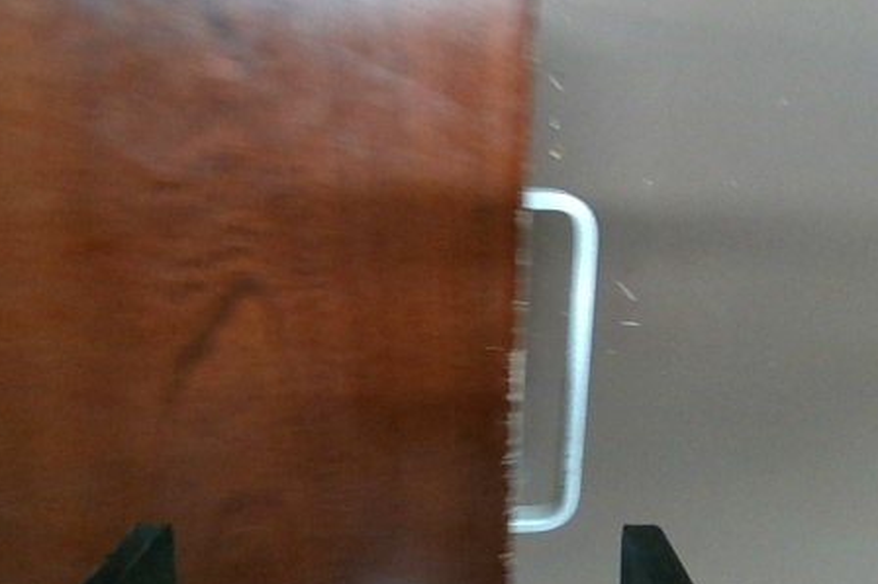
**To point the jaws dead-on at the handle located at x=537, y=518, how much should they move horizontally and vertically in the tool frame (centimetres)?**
7.6 right / 15.7 down

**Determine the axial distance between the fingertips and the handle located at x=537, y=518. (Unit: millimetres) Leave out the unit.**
366

